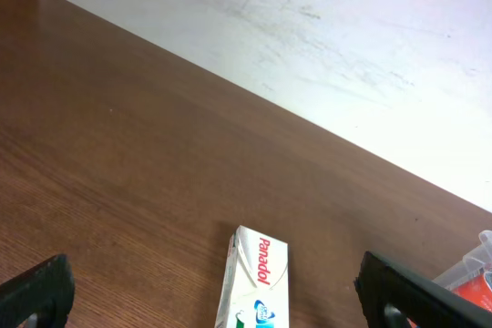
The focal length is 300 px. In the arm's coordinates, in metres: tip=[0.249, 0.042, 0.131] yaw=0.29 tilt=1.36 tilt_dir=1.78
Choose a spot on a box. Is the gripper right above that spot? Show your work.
Box: at (255, 286)
Going straight down, the gripper lands: below the picture
Offset right in the picture ≈ 0.077 m
Offset up in the picture ≈ 0.070 m
Picture right, in the arm's axes = (cos(yaw), sin(yaw)) = (cos(0.29), sin(0.29)) = (0.958, 0.286)
Picture up, in the arm's axes = (-sin(yaw), cos(yaw)) = (-0.286, 0.958)
Move = offset right × picture right + offset up × picture up = 0.077 × (0.958, 0.286) + 0.070 × (-0.286, 0.958) = (0.054, 0.089) m
Target = tip + move = (0.249, 0.042) + (0.054, 0.089) = (0.303, 0.131) m
Distance to move = √(0.054² + 0.089²) = 0.104 m
Lined up (within 0.02 m)? 0.104 ≥ 0.02, so no
